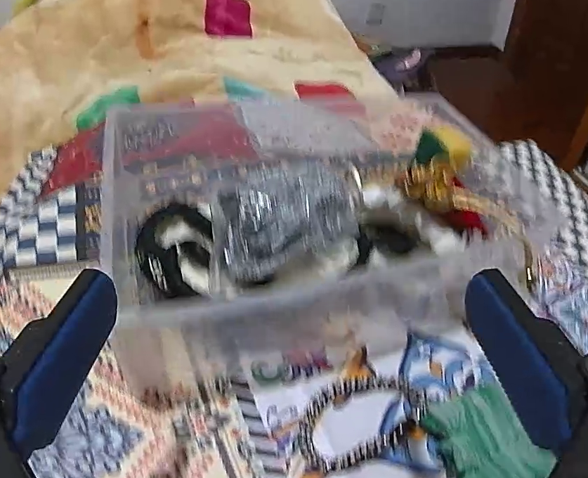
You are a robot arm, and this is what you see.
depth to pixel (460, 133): 304 millimeters
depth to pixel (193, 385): 214 millimeters
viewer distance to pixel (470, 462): 176 millimeters
